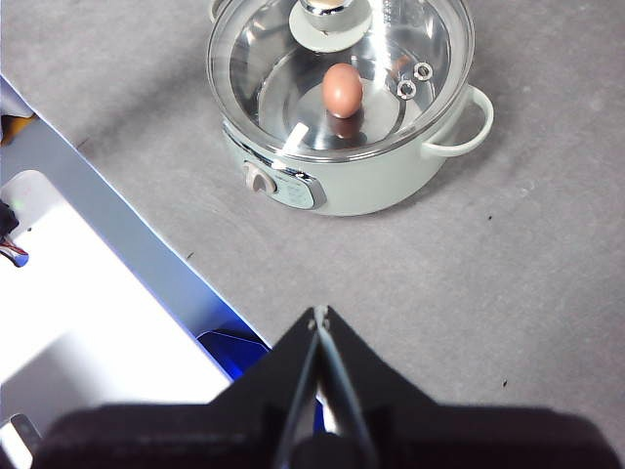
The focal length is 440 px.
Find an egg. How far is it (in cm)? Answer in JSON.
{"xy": [342, 88], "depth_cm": 43.8}
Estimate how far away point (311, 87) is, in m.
0.508
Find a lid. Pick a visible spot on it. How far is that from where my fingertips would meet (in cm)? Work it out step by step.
Where the fingertips would meet: pixel (319, 318), depth: about 13.4 cm
Lid: pixel (391, 79), depth: about 49.1 cm
Forward = object depth - fingertip depth = 49.1 - 13.4 = 35.7 cm
Right of the fingertips: about 7.9 cm
Down from the fingertips: about -19.7 cm
Total distance = sqrt(forward^2 + right^2 + down^2) = sqrt(35.7^2 + 7.9^2 + (-19.7)^2) = 41.5 cm
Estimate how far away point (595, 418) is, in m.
0.391
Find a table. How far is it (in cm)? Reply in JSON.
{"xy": [508, 323], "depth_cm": 42.8}
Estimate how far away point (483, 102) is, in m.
0.378
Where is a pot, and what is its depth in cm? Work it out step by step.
Position in the image: (352, 187)
Opposite edges: (220, 108), (493, 108)
Apparent size = 493 - 220 = 273 px
Real size: about 23.6 cm
Depth = focal length * real size / apparent size = 440 * 23.6 / 273 = 38.0 cm
